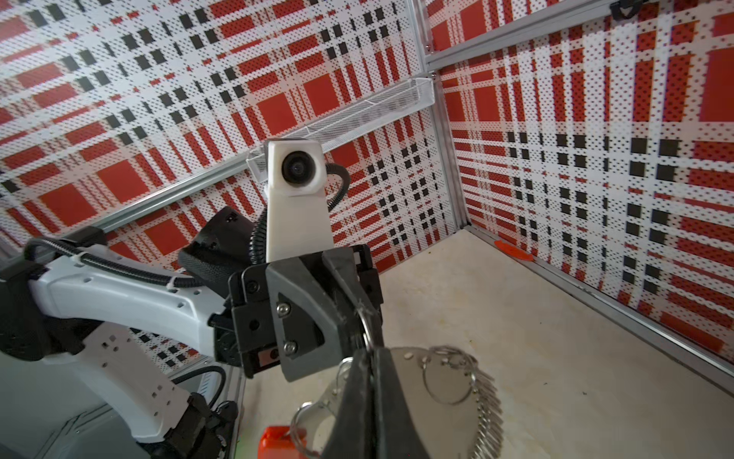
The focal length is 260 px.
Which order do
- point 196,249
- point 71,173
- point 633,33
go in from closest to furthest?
1. point 196,249
2. point 633,33
3. point 71,173

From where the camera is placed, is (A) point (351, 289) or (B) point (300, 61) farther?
(B) point (300, 61)

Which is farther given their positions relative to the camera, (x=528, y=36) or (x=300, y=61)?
(x=300, y=61)

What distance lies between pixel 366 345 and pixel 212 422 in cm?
58.1

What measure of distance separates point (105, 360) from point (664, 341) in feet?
2.629

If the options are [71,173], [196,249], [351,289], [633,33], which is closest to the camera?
[351,289]

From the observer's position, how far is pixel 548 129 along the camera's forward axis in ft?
1.541

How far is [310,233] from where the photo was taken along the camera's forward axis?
17.6cm

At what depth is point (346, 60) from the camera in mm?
627

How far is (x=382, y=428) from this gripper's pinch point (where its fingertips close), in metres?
0.034

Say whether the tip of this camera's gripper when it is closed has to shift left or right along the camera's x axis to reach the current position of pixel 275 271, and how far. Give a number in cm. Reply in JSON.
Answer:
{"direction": "left", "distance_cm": 5.3}

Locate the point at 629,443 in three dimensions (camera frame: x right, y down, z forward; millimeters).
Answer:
(322, 257, 321)

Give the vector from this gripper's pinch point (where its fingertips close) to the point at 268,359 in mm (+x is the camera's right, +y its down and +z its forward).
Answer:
(-67, 34, 77)

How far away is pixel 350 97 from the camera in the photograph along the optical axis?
656 mm

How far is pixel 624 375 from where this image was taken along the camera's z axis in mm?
376

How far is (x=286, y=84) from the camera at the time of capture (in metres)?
0.605

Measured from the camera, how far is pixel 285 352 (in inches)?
5.87

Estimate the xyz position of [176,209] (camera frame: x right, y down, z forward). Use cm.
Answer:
(-46.5, -3.3, 61.6)

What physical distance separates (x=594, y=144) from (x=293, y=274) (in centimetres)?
50.1

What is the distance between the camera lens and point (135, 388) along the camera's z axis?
0.354 meters

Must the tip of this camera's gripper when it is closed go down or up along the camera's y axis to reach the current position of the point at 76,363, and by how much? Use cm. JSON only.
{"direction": "down", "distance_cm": 10.3}

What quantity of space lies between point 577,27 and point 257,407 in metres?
0.842

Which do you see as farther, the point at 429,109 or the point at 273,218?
the point at 429,109

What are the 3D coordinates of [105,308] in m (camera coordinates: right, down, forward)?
(-0.279, 0.082, 0.270)

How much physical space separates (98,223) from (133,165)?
0.452 ft

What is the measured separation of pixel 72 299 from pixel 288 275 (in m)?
0.293

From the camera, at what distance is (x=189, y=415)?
0.417 meters
